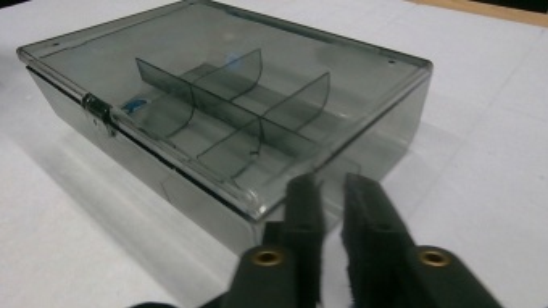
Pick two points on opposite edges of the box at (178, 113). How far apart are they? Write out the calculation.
Real span ~ 19.3 cm
Edges: (31, 73), (386, 170)
Apparent span = sqrt((386 - 31)**2 + (170 - 73)**2) = 368 px
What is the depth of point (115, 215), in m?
0.172
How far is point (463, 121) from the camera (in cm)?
21.5
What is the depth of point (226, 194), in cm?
9.9
